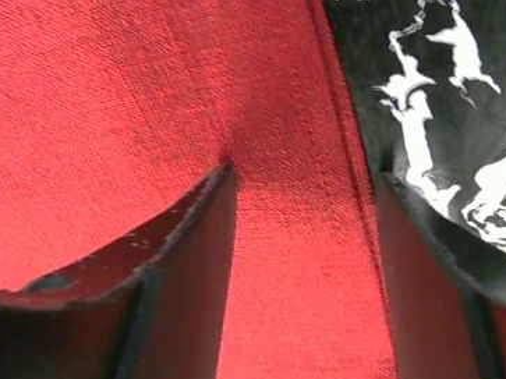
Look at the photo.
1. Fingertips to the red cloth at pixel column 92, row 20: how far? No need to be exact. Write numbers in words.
Three inches.
